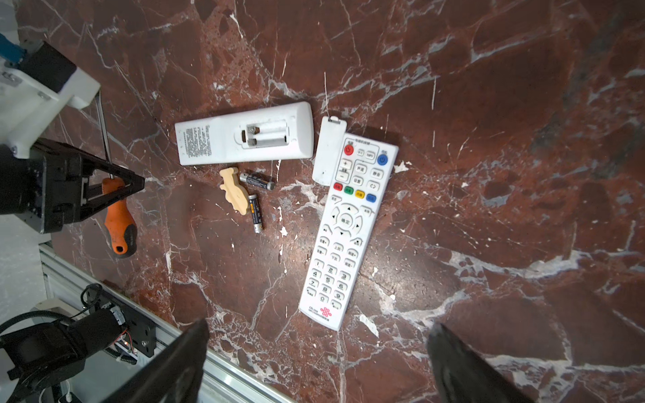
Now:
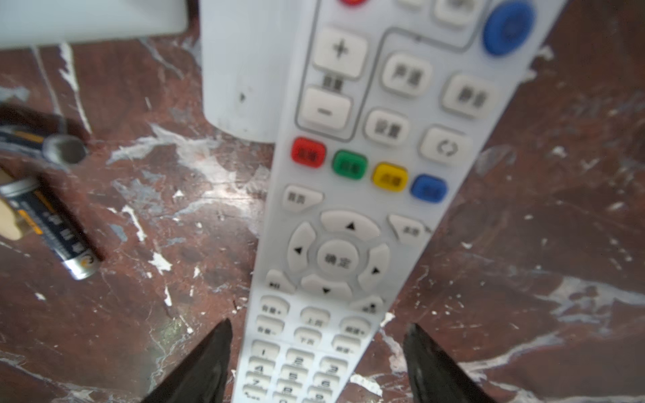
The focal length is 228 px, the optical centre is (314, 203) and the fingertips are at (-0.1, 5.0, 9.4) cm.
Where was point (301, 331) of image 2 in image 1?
[332, 254]
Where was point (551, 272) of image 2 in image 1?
[444, 247]
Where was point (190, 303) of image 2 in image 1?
[290, 254]
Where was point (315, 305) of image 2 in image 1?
[338, 241]
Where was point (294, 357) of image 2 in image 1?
[329, 268]
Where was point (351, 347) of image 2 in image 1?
[351, 263]
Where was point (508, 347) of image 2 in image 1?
[442, 300]
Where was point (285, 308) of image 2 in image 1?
[327, 241]
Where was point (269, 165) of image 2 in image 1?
[327, 193]
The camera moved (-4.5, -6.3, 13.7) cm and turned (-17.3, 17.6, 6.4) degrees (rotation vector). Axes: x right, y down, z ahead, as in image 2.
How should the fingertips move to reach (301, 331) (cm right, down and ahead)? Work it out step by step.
Match in image 1: (332, 254)
Lens distortion: small
With the camera's turn undone = (332, 254) rotated by (17.3, -17.6, -6.4) degrees = (263, 186)
Parallax in y = 186 - 331 = -145 px
Pixels from centre = 186 - 203 = -17 px
Depth = (focal length * move down - pixels from centre * move ahead) / parallax = (228 * (-6.3) - (-17) * 13.7) / (-145) = (-1436.4 - (-232.9)) / (-145) = -1203.5 / (-145) = 8.3 cm
Right of the camera: about -0.5 cm
Down from the camera: about 4.4 cm
Offset = (right, down, depth) - fingertips = (-0.5, 4.4, 8.3) - (-0.1, 5.0, 9.4) = (-0.4, -0.6, -1.1) cm
If I closed now, would that point be between the fingertips? maybe
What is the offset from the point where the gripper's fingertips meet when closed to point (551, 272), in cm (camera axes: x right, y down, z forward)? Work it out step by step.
Match in image 1: (444, 247)
Lens distortion: small
With the camera's turn undone = (444, 247) rotated by (17.3, -17.6, -6.4) degrees = (362, 167)
Parallax in x = 362 - 551 = -189 px
Pixels from centre = 362 - 314 = 48 px
Depth = (focal length * move right - pixels from centre * move ahead) / parallax = (228 * (-4.5) - 48 * 13.7) / (-189) = (-1026 - 657.6) / (-189) = -1683.6 / (-189) = 8.9 cm
Right of the camera: about 9.4 cm
Down from the camera: about 2.5 cm
Offset = (right, down, depth) - fingertips = (9.4, 2.5, 8.9) - (-0.1, 5.0, 9.4) = (9.5, -2.5, -0.5) cm
If I closed now, would that point be between the fingertips? no
